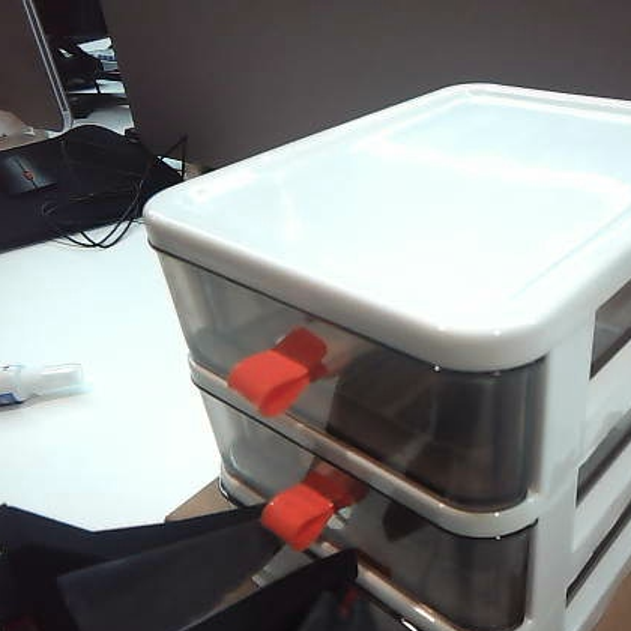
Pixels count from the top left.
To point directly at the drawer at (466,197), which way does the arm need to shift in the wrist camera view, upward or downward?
Up.
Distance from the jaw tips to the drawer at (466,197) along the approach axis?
12.8 cm.
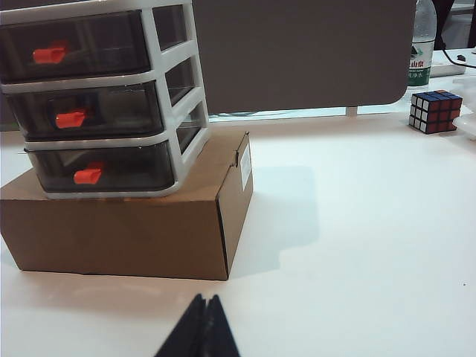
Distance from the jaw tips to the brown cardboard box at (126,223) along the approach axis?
18.3 cm.
